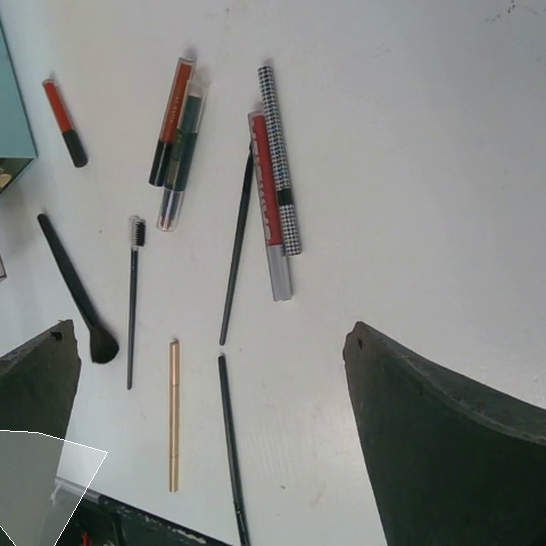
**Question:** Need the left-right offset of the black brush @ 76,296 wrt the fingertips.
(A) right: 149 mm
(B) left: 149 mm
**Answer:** B

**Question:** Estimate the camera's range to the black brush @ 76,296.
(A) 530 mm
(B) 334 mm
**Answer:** A

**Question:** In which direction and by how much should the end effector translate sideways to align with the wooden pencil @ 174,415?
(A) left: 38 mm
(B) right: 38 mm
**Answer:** A

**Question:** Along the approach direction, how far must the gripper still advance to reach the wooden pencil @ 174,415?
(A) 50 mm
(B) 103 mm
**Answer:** B

